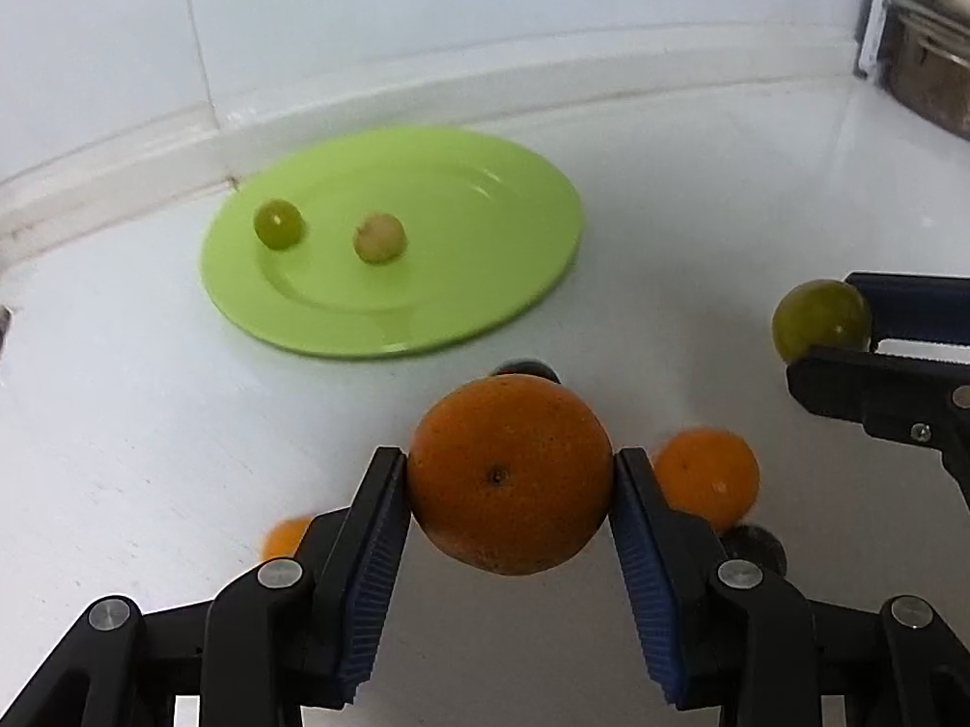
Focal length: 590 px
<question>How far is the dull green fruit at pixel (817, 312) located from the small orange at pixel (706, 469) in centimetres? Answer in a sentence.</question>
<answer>It's about 7.9 cm.</answer>
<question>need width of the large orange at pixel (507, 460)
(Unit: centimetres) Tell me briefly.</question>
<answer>3.7 cm</answer>
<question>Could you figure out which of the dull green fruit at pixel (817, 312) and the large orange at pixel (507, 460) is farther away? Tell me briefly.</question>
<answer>The dull green fruit, by depth.</answer>
